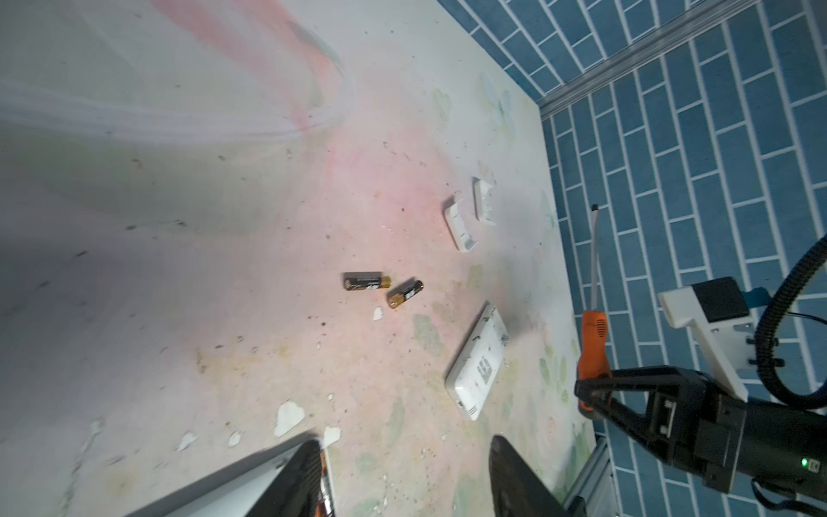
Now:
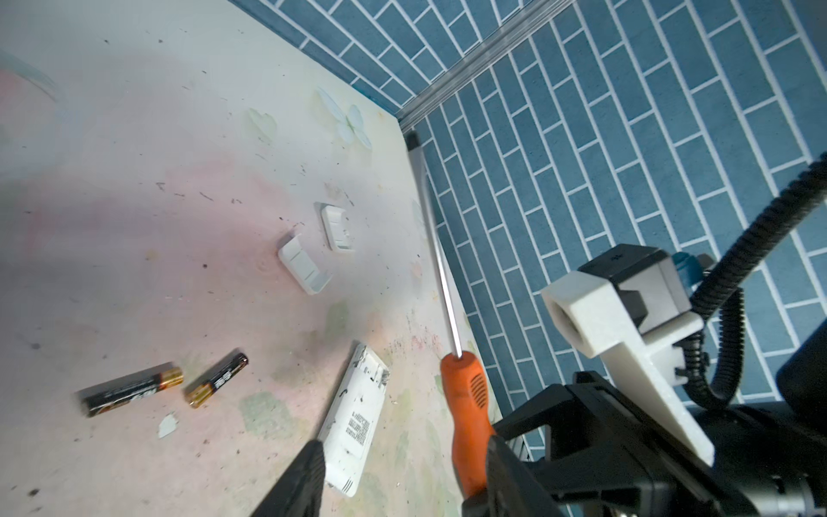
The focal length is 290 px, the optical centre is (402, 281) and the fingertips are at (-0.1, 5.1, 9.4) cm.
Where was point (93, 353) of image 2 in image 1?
[349, 251]
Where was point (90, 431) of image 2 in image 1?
[346, 299]
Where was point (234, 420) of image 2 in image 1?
[409, 327]
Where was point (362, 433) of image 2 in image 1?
[486, 375]
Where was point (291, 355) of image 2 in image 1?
[443, 295]
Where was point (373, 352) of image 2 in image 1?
[499, 315]
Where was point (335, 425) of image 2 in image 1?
[470, 360]
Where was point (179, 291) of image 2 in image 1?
[388, 224]
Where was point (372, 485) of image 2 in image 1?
[484, 422]
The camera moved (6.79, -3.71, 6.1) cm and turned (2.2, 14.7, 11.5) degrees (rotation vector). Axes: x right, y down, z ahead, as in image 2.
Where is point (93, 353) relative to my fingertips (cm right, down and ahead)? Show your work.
In image 1: (349, 251)
Lens distortion: small
With the camera's turn undone = (349, 251) rotated by (-2.2, -14.7, -11.5) degrees = (263, 280)
Shift in x = 263 - 93 = 170 px
Pixels from centre = 263 - 402 = -139 px
Depth = (focal length * move right - pixels from centre * move ahead) / shift = (290 * 6.79 - (-139) * 6.1) / 170 = (1969.1 - (-847.9)) / 170 = 2817 / 170 = 16.6 cm
Right of the camera: about -17.7 cm
Down from the camera: about 3.8 cm
From the fingertips = (right, down, depth) - fingertips = (-17.7, 3.8, 16.6) - (-0.1, 5.1, 9.4) = (-17.6, -1.3, 7.2) cm
Between the fingers? no
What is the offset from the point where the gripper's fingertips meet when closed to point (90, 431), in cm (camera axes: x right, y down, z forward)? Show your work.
In image 1: (346, 299)
Lens distortion: small
With the camera's turn undone = (346, 299) rotated by (-2.2, -14.7, -11.5) degrees = (270, 332)
Shift in x = 270 - 90 = 180 px
Pixels from centre = 270 - 402 = -132 px
Depth = (focal length * move right - pixels from centre * move ahead) / shift = (290 * 6.79 - (-132) * 6.1) / 180 = (1969.1 - (-805.2)) / 180 = 2774.3 / 180 = 15.4 cm
Right of the camera: about -16.7 cm
Down from the camera: about 7.3 cm
From the fingertips = (right, down, depth) - fingertips = (-16.7, 7.3, 15.4) - (-0.1, 5.1, 9.4) = (-16.6, 2.2, 6.0) cm
Between the fingers? no
